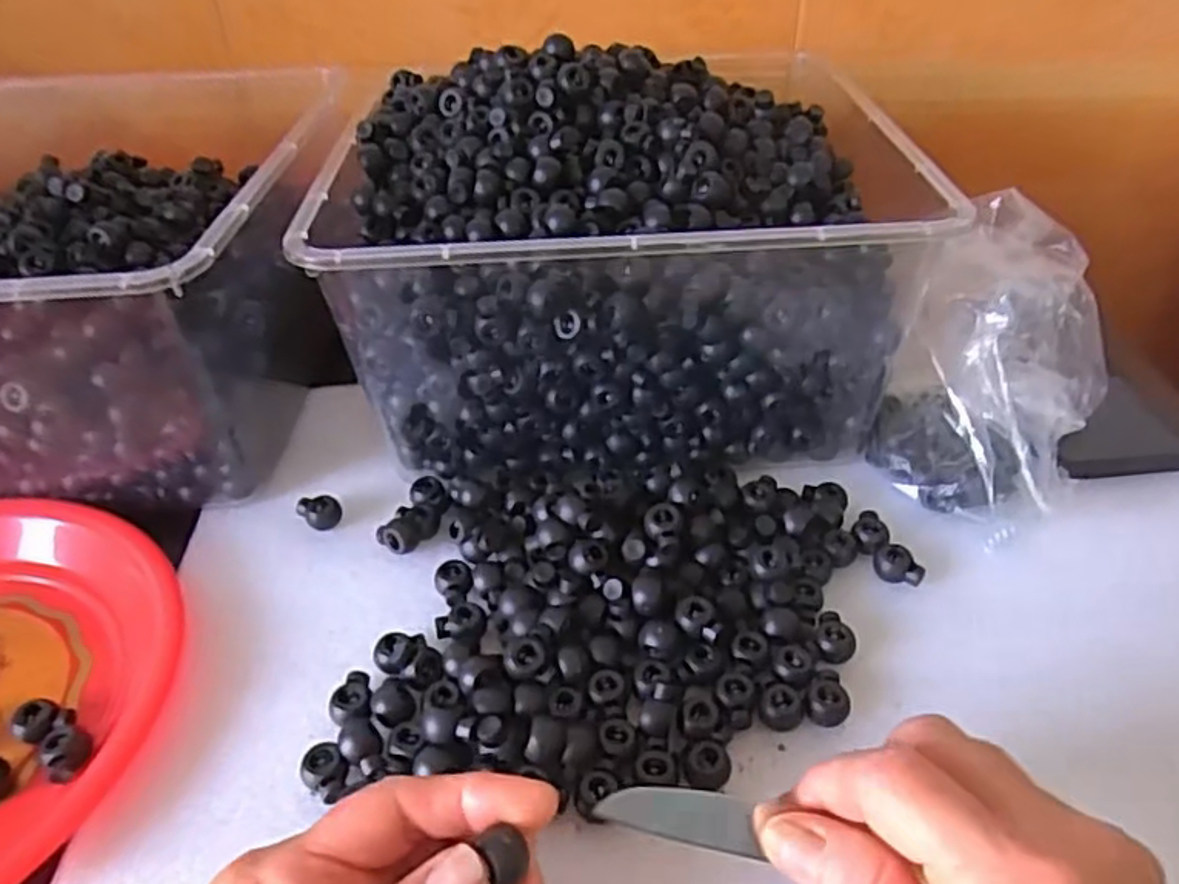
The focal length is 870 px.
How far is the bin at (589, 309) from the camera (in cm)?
46.9
